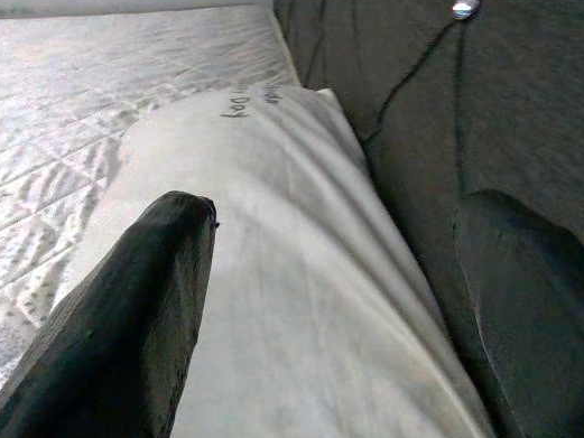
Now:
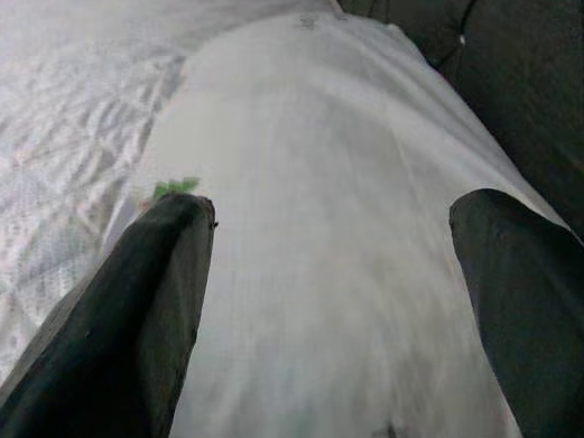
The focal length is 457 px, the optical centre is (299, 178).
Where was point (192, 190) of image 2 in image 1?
hidden
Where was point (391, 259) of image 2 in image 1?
[292, 415]
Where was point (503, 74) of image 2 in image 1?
[411, 186]
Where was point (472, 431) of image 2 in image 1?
out of view
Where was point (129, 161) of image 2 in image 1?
[71, 241]
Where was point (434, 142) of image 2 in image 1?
[342, 271]
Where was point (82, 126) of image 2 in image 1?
[23, 200]
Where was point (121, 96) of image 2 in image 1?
[64, 162]
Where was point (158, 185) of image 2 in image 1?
hidden
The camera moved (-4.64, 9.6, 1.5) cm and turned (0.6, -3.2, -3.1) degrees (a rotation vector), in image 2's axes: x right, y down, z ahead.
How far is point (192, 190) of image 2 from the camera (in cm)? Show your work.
Match in image 1: hidden, so can't triangulate
Depth by eye ≈ 31.8 cm
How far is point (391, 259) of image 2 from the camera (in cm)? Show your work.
Match in image 1: (292, 415)
Lens distortion: small
Without the rotation = (292, 415) rotated by (-0.6, 3.2, 3.1) degrees = (305, 421)
Disparity in y = 421 − 259 = 162 px
Pixels from centre = 421 − 178 = 243 px
Depth = (focal length × move down − pixels from centre × move ahead) / disparity = (457 × 9.6 − 243 × 1.5) / 162 = (4387.2 − 364.5) / 162 = 4022.7 / 162 = 24.8 cm
